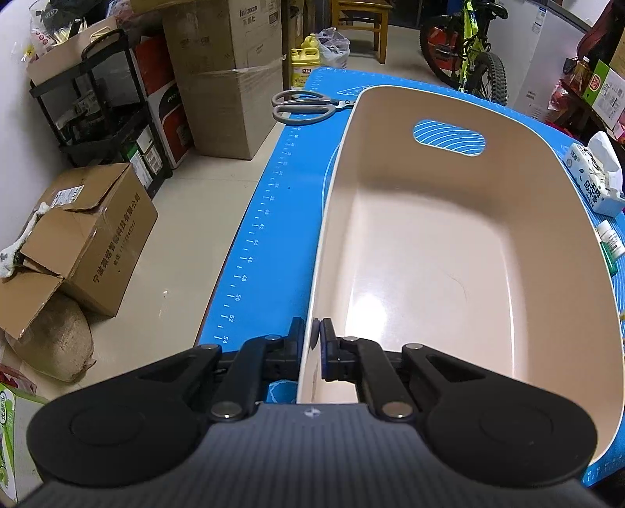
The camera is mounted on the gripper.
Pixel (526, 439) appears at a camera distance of 3.9 cm.
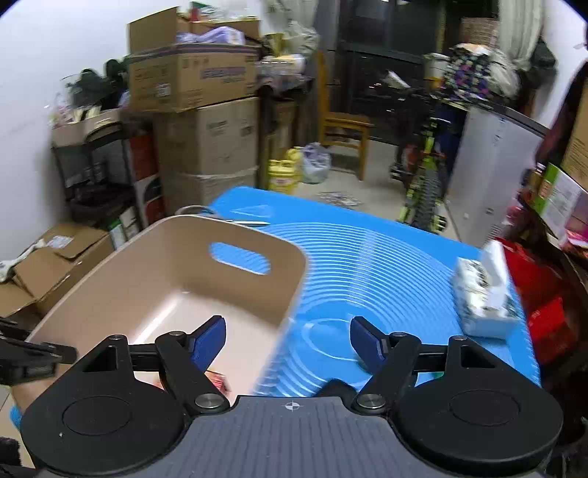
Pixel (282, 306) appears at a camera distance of 33.9 cm.
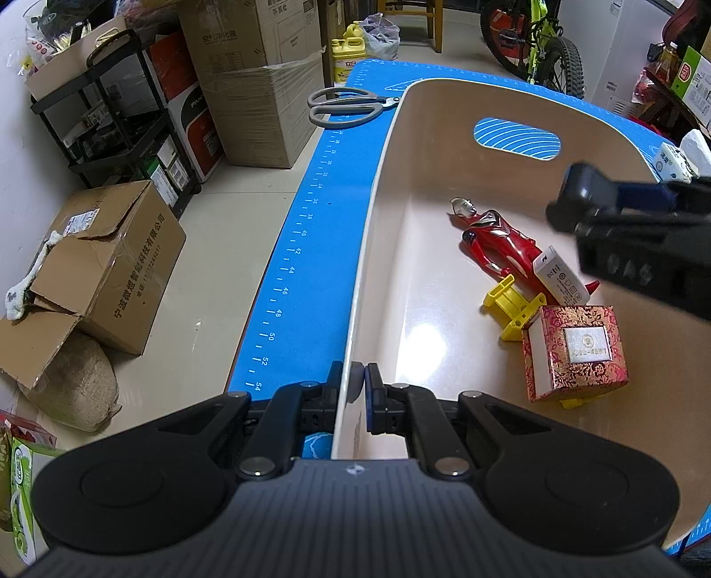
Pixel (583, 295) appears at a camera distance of 20.0 cm.
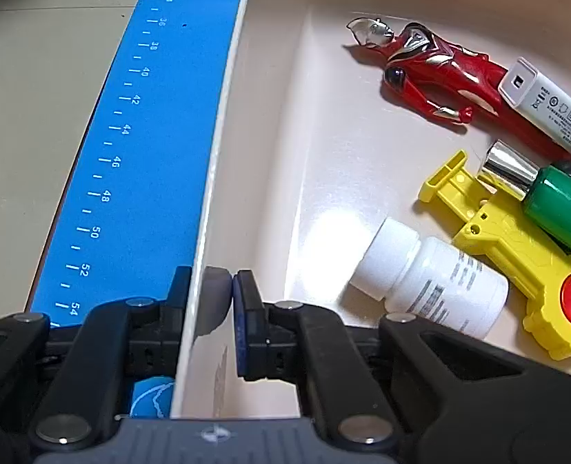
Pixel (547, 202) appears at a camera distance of 20.5 cm.
